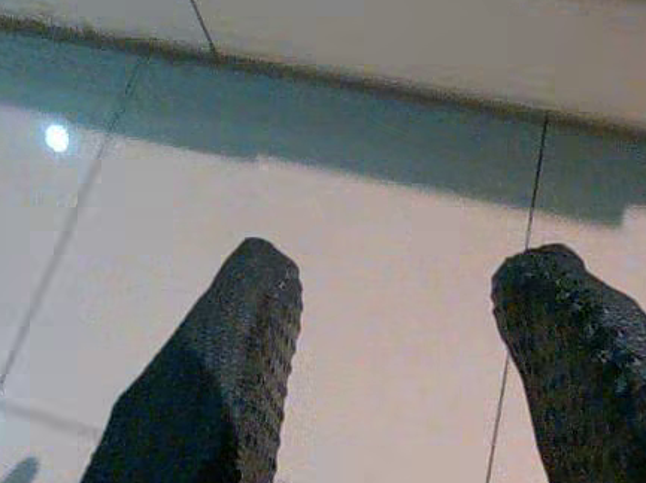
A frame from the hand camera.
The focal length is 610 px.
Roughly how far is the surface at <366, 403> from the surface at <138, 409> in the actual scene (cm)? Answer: 63.8
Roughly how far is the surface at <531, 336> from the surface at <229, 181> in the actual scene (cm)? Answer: 72.3
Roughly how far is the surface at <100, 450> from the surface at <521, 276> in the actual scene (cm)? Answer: 6.3
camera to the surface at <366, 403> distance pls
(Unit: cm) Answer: 67.9
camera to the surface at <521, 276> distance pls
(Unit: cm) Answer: 9.3
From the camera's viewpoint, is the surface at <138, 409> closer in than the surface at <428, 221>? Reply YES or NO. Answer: YES
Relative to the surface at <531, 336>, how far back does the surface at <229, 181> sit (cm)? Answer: 70.1
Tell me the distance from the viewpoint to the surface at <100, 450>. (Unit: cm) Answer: 6.4
